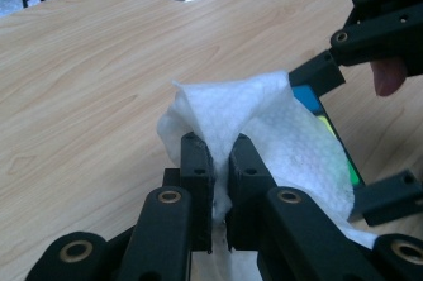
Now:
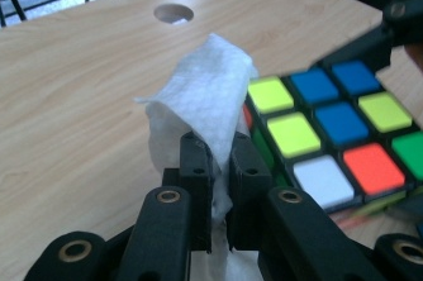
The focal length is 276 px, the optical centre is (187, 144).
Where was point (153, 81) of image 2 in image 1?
[160, 63]
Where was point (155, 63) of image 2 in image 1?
[163, 44]
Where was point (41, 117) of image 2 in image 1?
[49, 101]
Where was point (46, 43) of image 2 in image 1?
[55, 26]
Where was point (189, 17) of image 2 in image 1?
out of view
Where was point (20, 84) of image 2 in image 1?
[30, 68]
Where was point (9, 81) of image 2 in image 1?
[20, 66]
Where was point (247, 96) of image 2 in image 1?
moved
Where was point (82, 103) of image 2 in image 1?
[89, 86]
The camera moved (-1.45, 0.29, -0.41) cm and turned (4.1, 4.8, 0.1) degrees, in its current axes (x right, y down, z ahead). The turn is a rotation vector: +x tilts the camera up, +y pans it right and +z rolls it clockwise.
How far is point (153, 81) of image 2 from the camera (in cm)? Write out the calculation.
Same point in image 1: (160, 63)
Lens distortion: small
Without the rotation = (160, 63) rotated by (-4.1, -4.8, -0.1) degrees = (137, 83)
Shift in x = 137 - 153 = -16 px
Pixels from centre = 137 - 187 = -50 px
Depth = (focal length × move right - pixels from centre × move ahead) / shift = (276 × (-1.45) - (-50) × (-0.41)) / (-16) = (-400.2 - 20.5) / (-16) = -420.7 / (-16) = 26.3 cm
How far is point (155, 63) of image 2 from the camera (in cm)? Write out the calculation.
Same point in image 1: (163, 44)
Lens distortion: small
Without the rotation = (163, 44) rotated by (-4.1, -4.8, -0.1) degrees = (140, 65)
Shift in x = 140 - 155 = -15 px
Pixels from centre = 140 - 187 = -47 px
Depth = (focal length × move right - pixels from centre × move ahead) / shift = (276 × (-1.45) - (-47) × (-0.41)) / (-15) = (-400.2 - 19.27) / (-15) = -419.47 / (-15) = 28.0 cm
